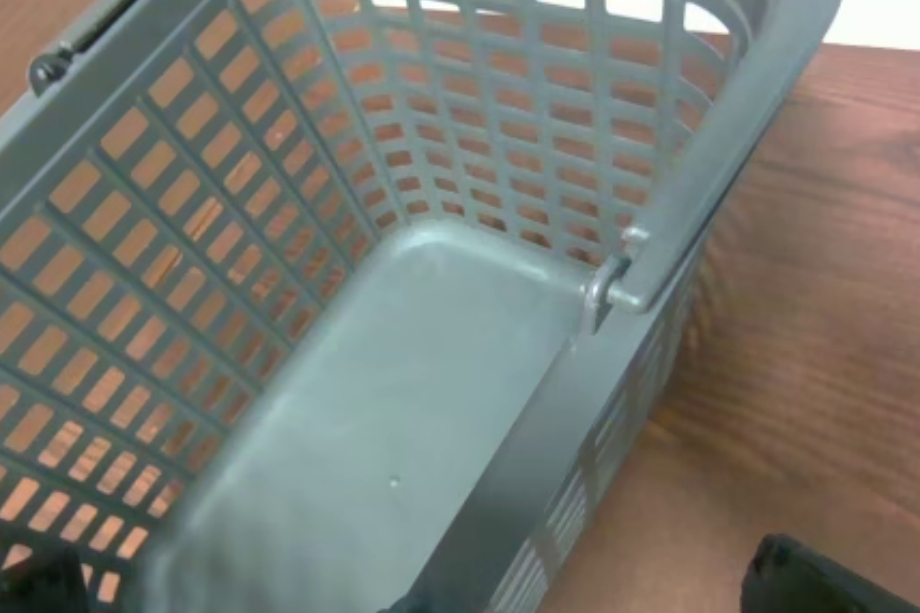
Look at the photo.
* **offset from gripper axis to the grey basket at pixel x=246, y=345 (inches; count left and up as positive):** +4.3, -5.6
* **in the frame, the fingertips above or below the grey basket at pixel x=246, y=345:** below
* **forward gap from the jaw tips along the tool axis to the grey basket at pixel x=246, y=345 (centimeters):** 33.8
